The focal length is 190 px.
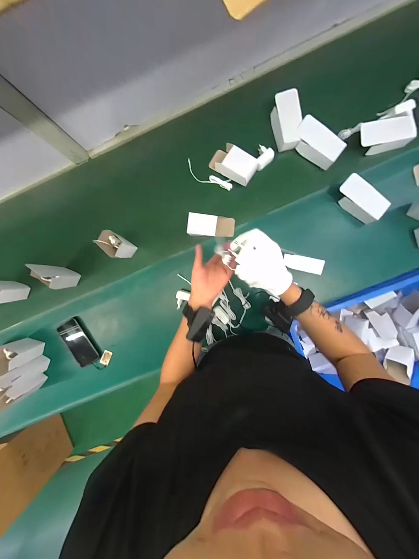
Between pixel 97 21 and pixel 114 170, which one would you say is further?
pixel 114 170

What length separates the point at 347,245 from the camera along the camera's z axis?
27.11 inches

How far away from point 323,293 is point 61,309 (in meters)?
0.947

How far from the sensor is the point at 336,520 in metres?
0.132

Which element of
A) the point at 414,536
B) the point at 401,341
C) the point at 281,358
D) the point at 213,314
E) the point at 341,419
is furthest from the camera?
the point at 401,341

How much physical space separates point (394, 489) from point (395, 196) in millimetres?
772

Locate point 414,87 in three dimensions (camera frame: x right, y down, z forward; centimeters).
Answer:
(61.0, -57.1, 56.5)

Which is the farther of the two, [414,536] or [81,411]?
[81,411]

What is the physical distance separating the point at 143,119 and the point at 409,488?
37.10 inches

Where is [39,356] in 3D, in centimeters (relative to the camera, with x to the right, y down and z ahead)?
(-59.2, 26.7, 66.1)

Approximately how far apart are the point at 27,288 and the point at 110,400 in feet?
4.735

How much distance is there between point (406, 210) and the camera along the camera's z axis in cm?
58.6

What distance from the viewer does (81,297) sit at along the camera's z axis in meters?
0.644

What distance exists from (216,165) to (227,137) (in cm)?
22.9

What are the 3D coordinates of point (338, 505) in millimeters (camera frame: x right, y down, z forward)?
(95, 166, 140)

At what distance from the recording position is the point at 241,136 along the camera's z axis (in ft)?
2.348

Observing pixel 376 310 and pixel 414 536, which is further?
pixel 376 310

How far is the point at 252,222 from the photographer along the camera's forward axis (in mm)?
753

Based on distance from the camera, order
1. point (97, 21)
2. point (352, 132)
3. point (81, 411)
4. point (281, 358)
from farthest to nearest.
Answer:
1. point (81, 411)
2. point (352, 132)
3. point (97, 21)
4. point (281, 358)

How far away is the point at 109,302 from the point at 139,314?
0.108 meters

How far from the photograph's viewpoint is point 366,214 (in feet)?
1.868

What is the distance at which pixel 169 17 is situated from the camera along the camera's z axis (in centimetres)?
50.8

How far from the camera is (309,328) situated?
36.3 cm
